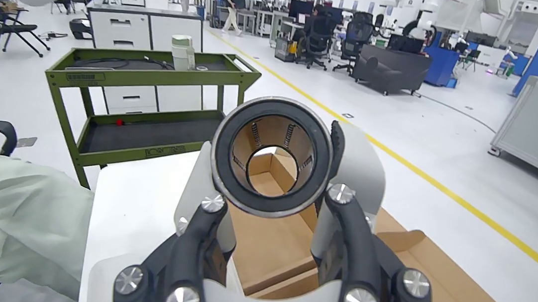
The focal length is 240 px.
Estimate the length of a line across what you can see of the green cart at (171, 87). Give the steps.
Real size ≈ 75.3 cm
Endpoints: (60, 125), (246, 62)
Apparent size = √((246 - 60)² + (125 - 62)²) = 196 px
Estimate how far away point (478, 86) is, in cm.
574.7
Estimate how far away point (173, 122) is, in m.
1.268
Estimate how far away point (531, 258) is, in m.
1.352
